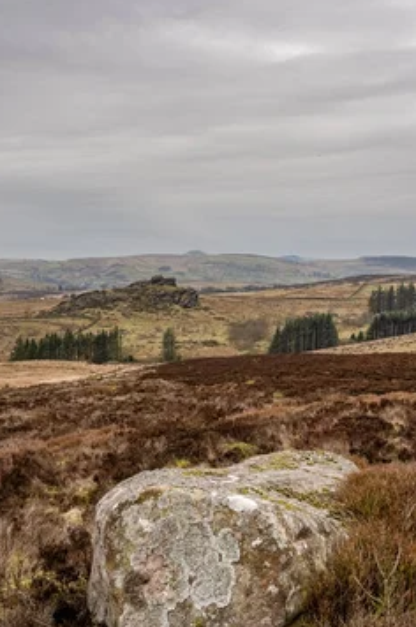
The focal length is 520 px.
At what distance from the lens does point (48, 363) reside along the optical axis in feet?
256

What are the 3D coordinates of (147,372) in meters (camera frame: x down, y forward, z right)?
(5.33, 46.35, -5.39)

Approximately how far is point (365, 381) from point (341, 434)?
12.9 metres

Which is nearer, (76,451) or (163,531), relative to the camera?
(163,531)

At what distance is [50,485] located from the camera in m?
10.8

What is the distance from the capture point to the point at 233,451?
40.5ft

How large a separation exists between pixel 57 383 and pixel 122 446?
37667 millimetres

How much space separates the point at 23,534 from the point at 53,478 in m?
3.22

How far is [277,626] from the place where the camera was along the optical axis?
4.37m

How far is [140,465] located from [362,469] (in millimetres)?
5005

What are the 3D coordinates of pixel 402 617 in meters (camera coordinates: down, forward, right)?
(2.27, 4.03, 1.45)

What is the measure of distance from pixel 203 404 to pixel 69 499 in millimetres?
12287

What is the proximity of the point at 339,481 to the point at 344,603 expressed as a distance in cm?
254

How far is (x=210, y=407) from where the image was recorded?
67.6ft

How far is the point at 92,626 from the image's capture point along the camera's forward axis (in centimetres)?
500

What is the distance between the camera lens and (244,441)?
13.3 meters

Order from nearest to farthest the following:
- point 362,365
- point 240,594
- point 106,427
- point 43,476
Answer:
point 240,594 → point 43,476 → point 106,427 → point 362,365

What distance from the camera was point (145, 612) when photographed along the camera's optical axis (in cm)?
443

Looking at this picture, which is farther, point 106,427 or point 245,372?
point 245,372

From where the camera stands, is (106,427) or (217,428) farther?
(106,427)

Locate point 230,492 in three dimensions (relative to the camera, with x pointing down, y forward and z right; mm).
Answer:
(1757, 5199, 211)

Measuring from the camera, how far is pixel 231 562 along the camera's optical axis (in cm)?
454

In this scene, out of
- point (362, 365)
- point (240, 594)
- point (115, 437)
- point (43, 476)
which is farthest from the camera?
point (362, 365)
